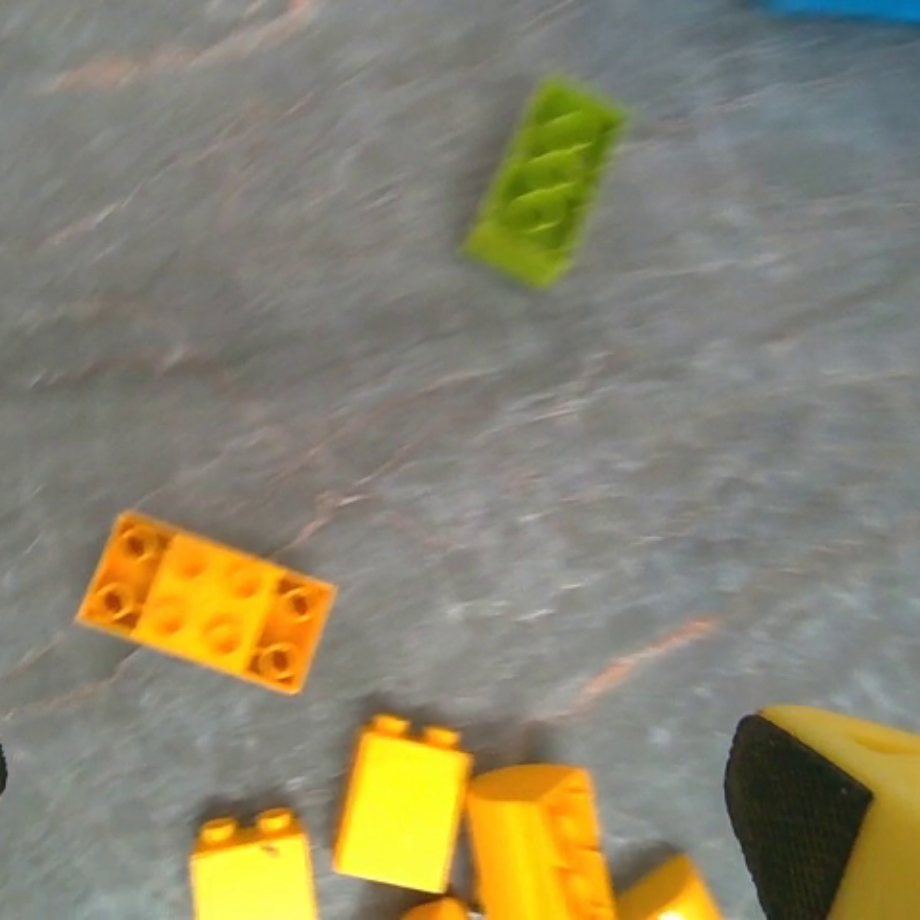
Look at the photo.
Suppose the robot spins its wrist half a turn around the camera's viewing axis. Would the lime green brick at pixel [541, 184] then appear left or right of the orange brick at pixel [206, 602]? left
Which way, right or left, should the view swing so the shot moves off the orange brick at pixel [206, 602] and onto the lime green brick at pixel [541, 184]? right
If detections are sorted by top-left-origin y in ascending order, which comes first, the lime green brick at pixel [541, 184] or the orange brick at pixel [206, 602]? the lime green brick
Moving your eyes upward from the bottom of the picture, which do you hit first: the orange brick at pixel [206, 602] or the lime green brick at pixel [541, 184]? the orange brick
